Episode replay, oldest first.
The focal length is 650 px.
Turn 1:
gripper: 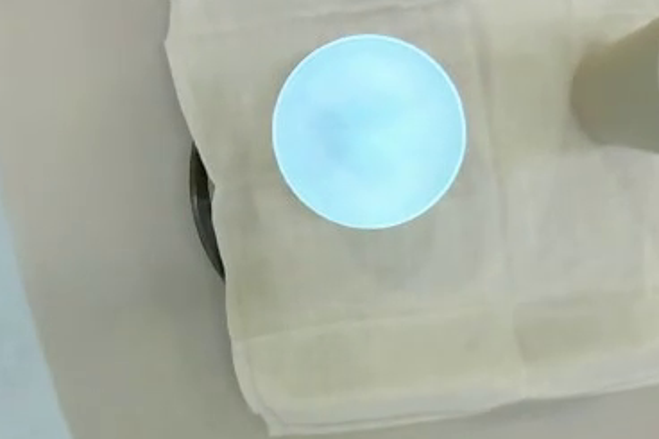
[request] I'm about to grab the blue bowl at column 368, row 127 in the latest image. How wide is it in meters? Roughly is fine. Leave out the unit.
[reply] 0.12
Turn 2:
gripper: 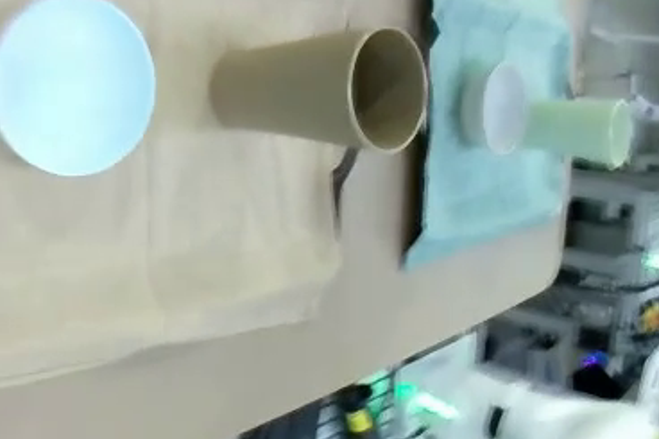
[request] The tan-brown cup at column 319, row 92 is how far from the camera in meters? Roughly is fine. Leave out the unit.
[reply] 0.41
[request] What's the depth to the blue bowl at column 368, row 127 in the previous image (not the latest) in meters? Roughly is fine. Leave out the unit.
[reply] 0.39
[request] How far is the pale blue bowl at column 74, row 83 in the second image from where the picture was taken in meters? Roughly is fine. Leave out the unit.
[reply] 0.39
